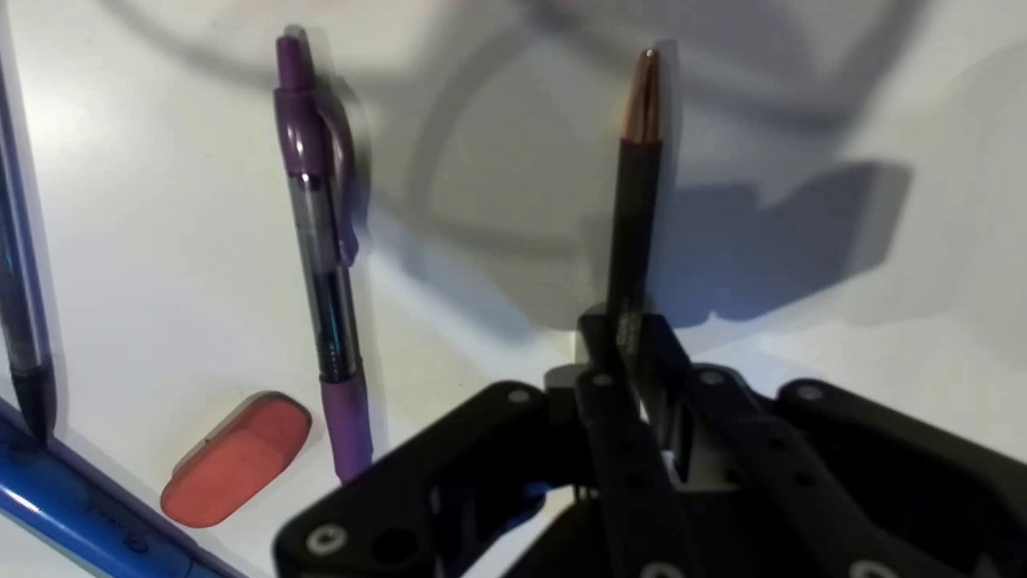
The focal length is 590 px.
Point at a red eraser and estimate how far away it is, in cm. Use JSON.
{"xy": [237, 457], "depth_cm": 18.6}
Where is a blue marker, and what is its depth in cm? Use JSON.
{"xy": [89, 506], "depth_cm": 19.3}
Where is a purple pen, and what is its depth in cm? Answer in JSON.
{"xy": [325, 274], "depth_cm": 15.9}
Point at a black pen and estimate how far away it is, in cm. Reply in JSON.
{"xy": [636, 217], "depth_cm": 15.4}
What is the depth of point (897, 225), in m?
0.168
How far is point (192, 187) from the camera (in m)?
0.155
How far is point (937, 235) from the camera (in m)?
0.170
